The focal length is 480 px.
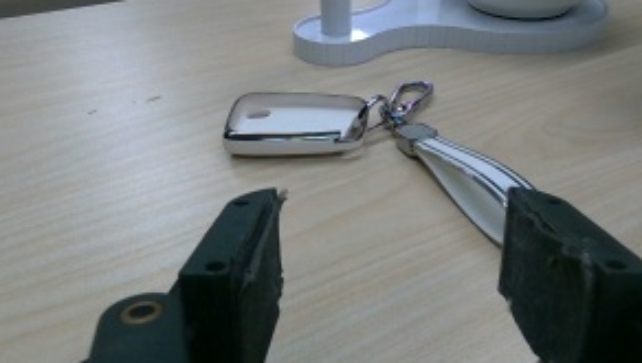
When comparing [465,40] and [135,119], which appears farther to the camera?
[465,40]

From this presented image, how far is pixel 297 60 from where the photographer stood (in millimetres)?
314

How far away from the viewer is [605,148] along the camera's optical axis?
0.729ft

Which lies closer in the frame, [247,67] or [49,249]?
[49,249]

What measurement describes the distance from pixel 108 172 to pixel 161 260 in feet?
0.227

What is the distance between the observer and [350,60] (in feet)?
0.993

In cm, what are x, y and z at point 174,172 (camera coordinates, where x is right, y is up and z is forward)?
(-6.6, 0.4, 22.3)

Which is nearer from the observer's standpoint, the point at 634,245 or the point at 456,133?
the point at 634,245

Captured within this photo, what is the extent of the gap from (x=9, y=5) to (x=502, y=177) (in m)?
1.559

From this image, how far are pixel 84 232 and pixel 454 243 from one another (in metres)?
0.145

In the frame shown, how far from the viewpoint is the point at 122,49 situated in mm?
340

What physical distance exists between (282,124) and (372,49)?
0.113m

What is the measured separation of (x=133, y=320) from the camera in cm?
6.7

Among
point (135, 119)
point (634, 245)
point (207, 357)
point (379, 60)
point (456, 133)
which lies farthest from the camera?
point (379, 60)

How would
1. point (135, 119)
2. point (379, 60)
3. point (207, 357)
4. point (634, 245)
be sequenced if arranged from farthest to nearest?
point (379, 60) > point (135, 119) > point (634, 245) > point (207, 357)

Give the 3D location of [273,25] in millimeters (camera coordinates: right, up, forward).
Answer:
(-35, 119, 367)

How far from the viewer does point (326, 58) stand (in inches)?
11.90

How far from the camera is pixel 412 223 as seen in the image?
0.614ft

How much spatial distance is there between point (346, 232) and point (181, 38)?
0.776 ft

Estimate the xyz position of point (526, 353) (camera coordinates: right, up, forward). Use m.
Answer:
(0.062, -0.052, 0.139)

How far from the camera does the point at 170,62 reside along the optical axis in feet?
1.047

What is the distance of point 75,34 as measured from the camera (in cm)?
36.9

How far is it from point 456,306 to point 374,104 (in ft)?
0.455
